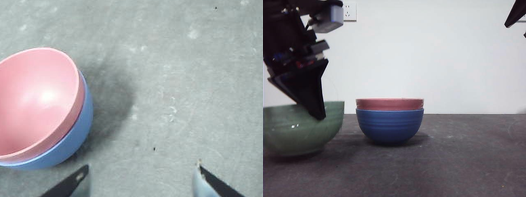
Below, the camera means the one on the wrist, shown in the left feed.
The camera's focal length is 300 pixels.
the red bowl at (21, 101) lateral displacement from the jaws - left: 0.162 meters
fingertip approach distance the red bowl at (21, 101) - 0.278 meters
